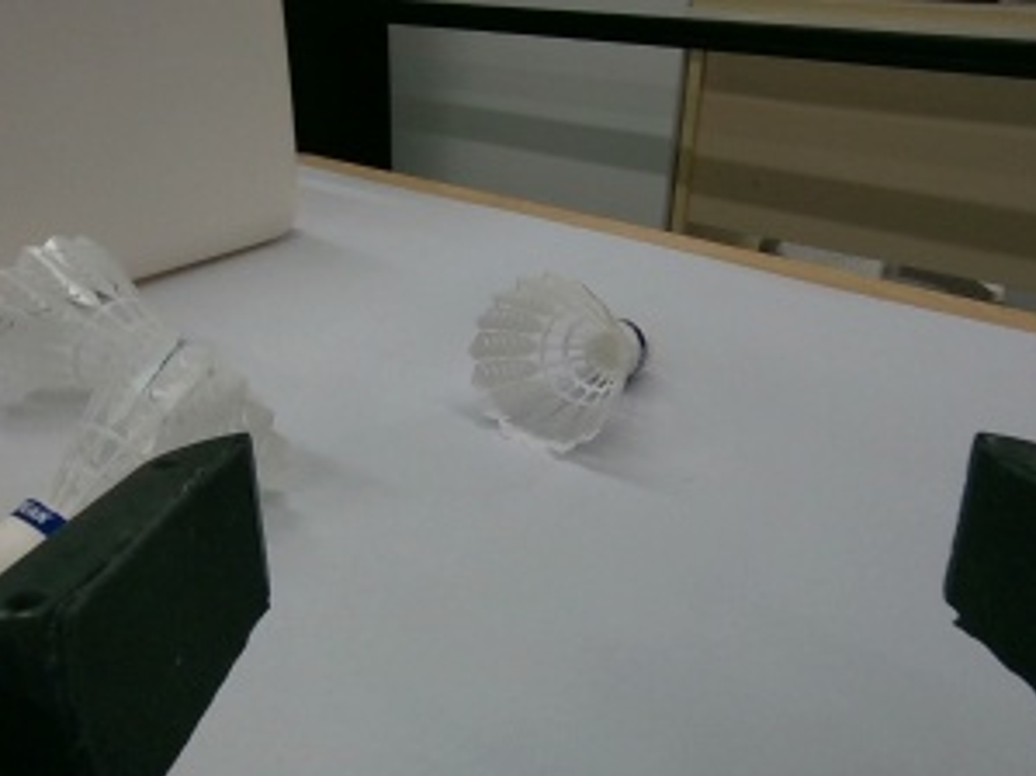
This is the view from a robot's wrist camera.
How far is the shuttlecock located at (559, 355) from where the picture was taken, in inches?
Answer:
11.0 inches
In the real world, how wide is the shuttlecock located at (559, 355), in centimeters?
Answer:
5.7 centimeters
